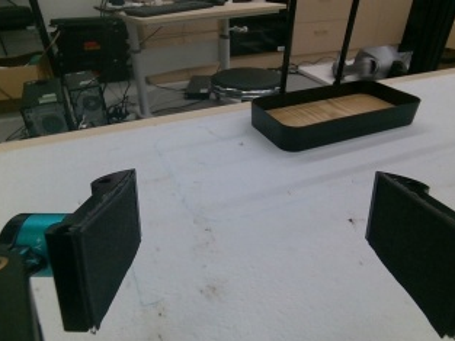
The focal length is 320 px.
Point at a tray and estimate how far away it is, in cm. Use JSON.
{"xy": [303, 109], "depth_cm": 44.0}
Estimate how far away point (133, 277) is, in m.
0.212
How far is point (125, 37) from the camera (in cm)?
249.6
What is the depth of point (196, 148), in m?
0.369
